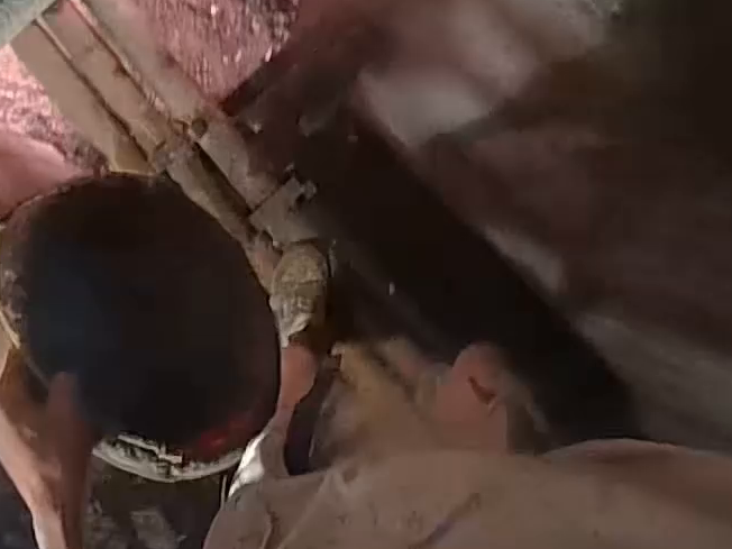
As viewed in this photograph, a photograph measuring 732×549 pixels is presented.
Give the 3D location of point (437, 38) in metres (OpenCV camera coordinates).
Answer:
(0.133, -0.435, 1.225)

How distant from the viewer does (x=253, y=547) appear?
1.514ft

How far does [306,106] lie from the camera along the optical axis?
5.508 ft

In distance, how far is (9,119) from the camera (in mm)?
2583

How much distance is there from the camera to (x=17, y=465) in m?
0.42

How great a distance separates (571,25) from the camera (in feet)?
2.69

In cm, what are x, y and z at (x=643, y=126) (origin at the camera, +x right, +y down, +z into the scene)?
(39.9, -20.3, 91.9)

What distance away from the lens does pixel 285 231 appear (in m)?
1.41

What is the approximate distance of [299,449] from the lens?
1.767 ft

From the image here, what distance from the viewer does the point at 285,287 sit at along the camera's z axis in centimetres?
138.3

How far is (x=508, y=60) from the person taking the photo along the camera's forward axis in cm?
109.0
